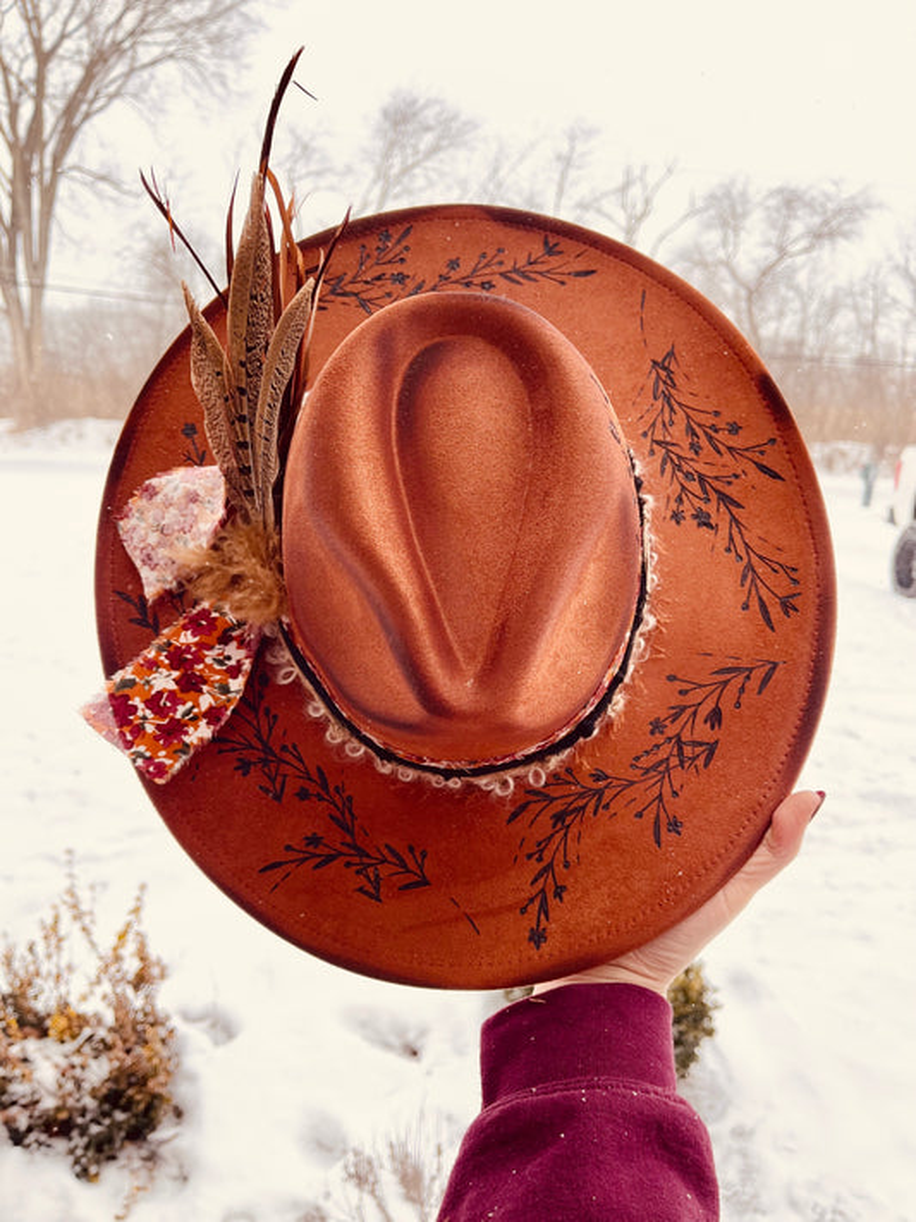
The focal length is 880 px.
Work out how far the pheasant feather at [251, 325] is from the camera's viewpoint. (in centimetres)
Approximately 41.8 centimetres.
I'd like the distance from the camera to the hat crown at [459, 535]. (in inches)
I'd estimate 14.2 inches.
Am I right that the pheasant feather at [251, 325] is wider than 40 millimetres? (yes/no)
no
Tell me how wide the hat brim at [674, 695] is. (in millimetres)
That'd be about 394 millimetres.
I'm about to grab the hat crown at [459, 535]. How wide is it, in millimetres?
Roughly 199 millimetres.
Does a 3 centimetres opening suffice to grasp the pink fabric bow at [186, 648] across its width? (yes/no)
no
